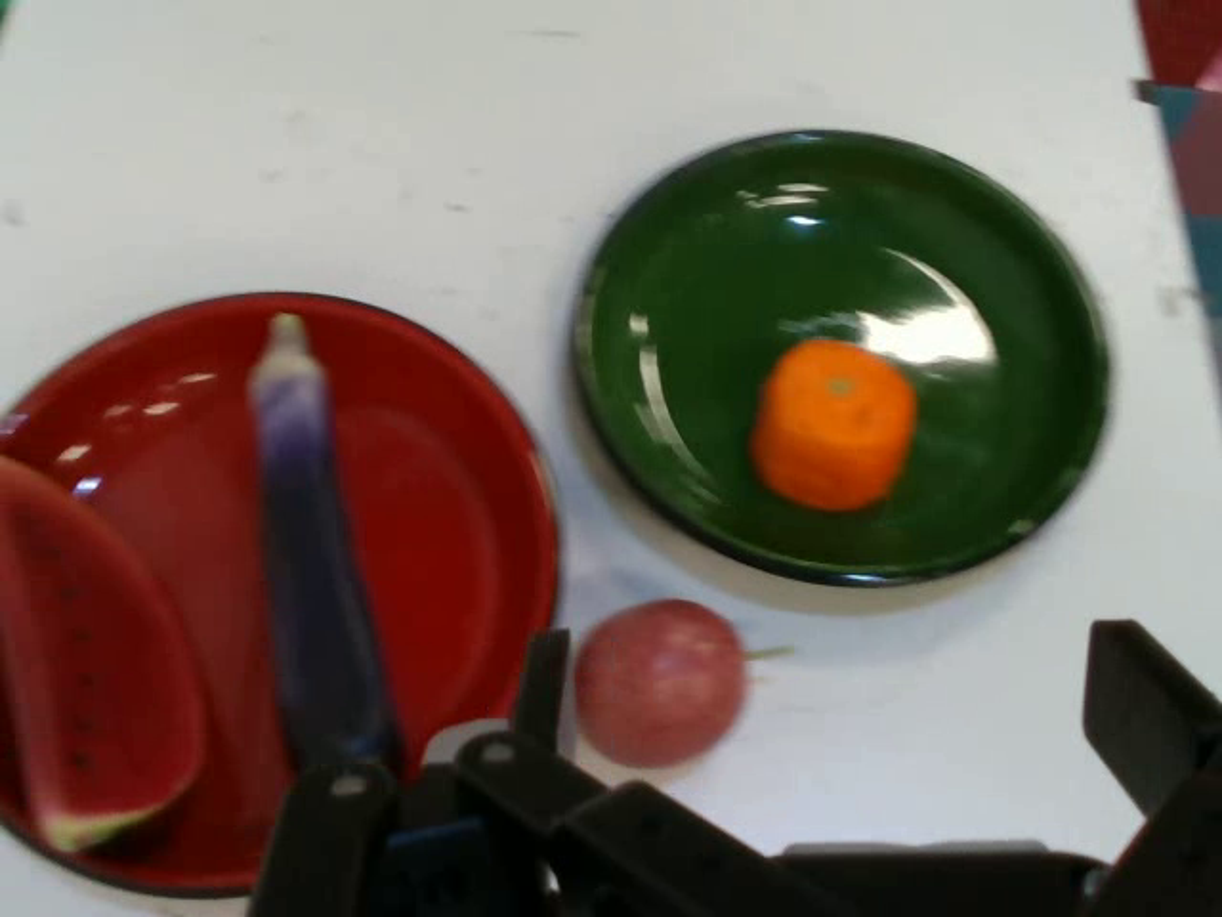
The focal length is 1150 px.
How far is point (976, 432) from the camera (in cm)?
49.7
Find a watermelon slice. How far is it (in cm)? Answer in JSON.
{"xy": [100, 667], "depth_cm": 39.9}
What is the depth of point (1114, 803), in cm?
42.5
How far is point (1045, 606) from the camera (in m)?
0.46
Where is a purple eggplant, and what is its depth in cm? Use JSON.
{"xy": [337, 707], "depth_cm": 41.6}
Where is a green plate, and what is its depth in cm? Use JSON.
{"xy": [783, 239], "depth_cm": 54.6}
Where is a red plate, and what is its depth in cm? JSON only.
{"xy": [138, 425], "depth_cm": 49.9}
